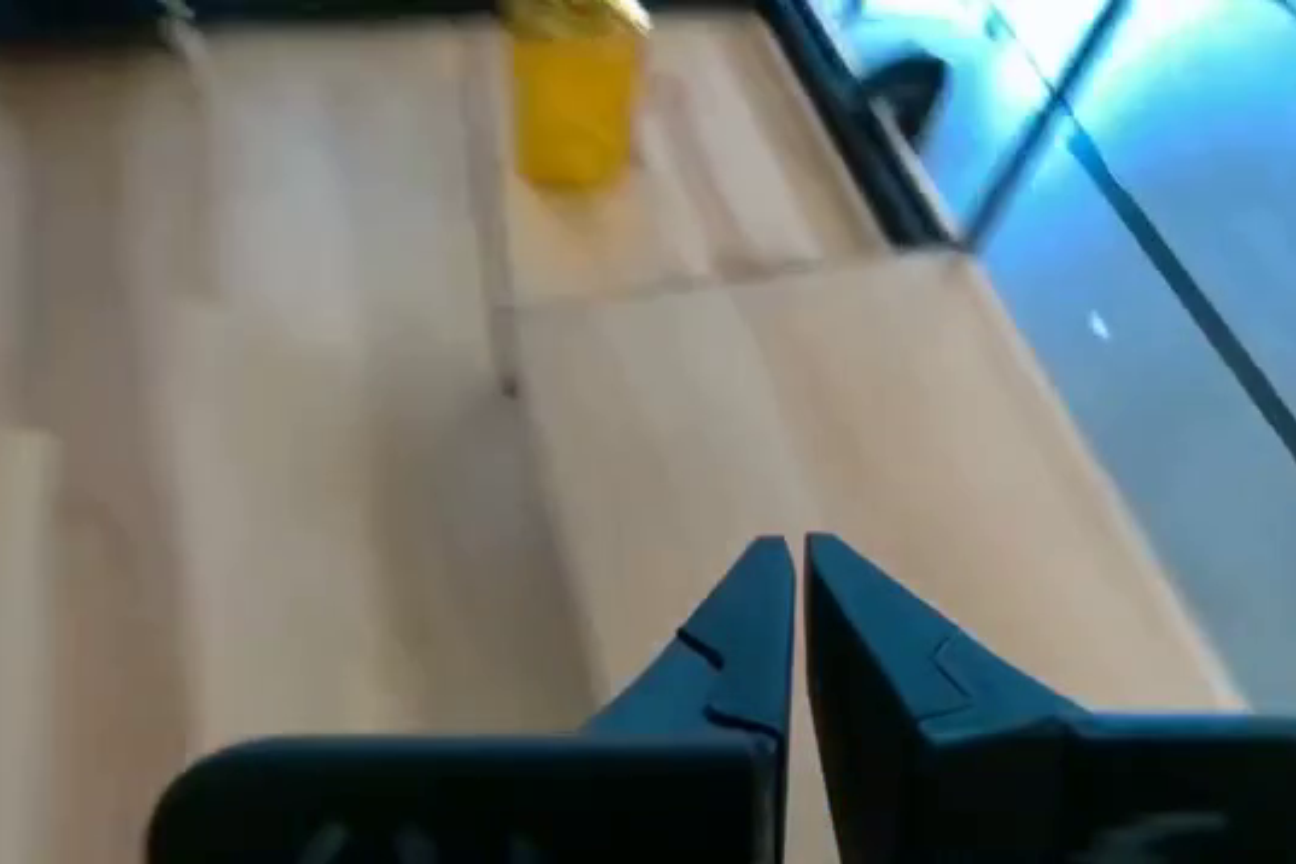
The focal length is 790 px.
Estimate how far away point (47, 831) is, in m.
0.222
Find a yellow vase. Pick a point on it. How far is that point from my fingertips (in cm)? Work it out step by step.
Where the fingertips would meet: at (798, 569), depth ≈ 10.9 cm
Yellow vase: at (575, 37), depth ≈ 32.9 cm
Forward = object depth - fingertip depth = 32.9 - 10.9 = 22.0 cm
Right of the fingertips ≈ -7.3 cm
Down from the fingertips ≈ -18.6 cm
Straight-line distance = sqrt(forward^2 + right^2 + down^2) = sqrt(22.0^2 + (-7.3)^2 + (-18.6)^2) = 29.7 cm
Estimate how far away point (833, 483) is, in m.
0.274
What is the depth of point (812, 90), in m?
0.448
